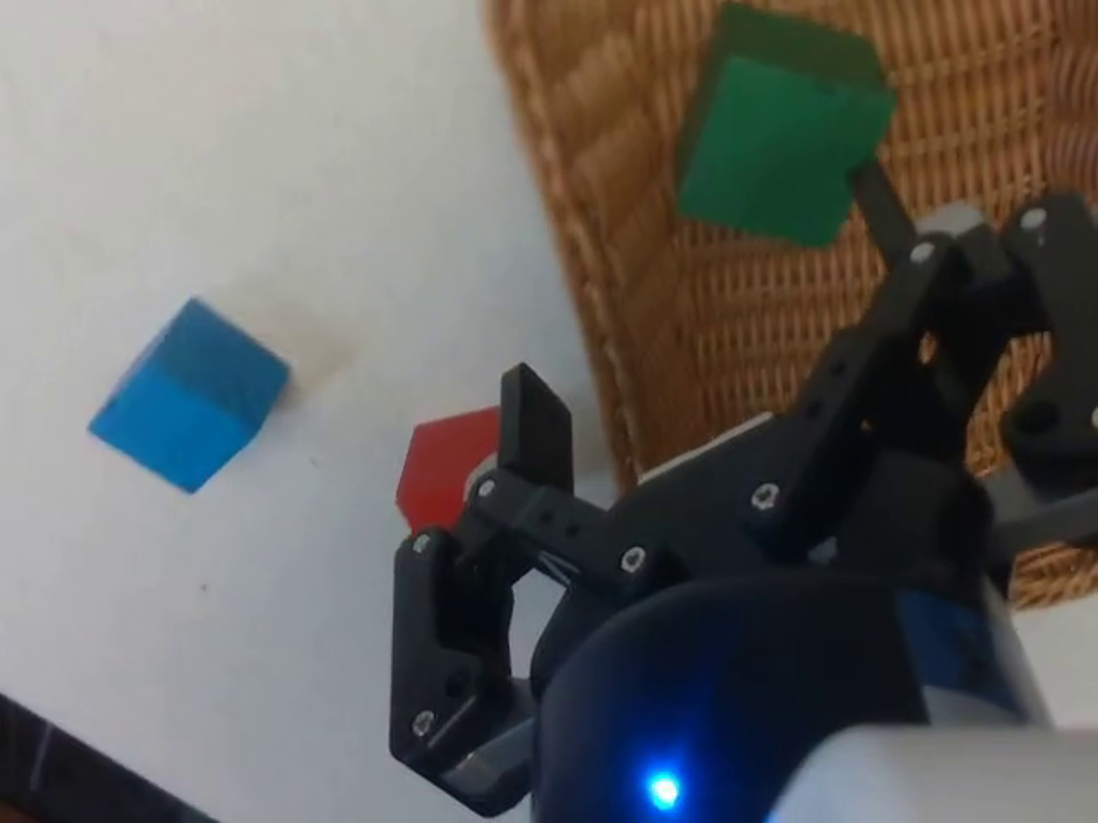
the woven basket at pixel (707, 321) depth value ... 40.3cm
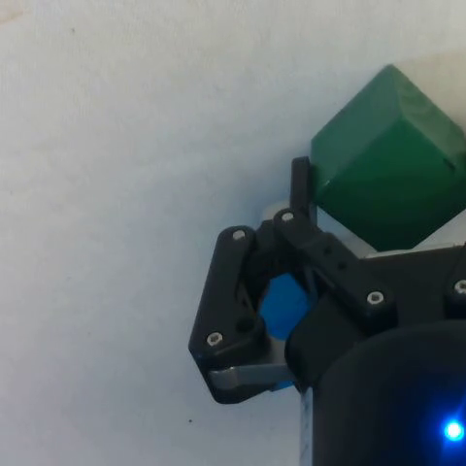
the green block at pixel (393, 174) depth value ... 22.4cm
